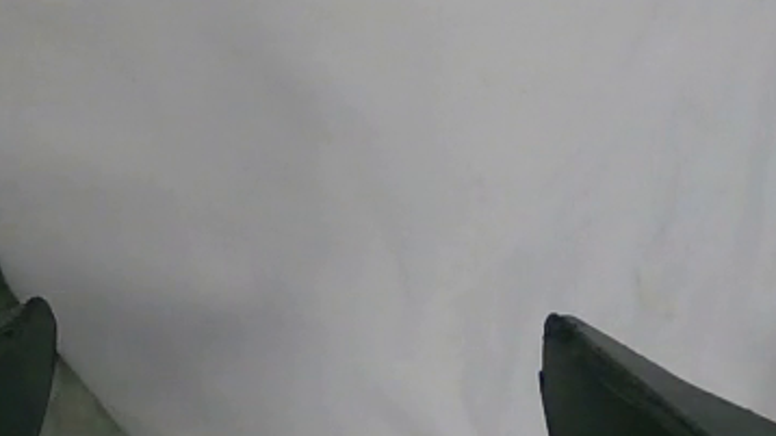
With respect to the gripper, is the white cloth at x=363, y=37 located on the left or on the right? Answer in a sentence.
For alignment with the white cloth at x=363, y=37, the direction of travel is right.
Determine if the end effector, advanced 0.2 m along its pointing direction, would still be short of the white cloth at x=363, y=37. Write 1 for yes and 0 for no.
0
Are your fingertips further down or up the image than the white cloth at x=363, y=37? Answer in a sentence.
In the image, the fingertips appear further down.
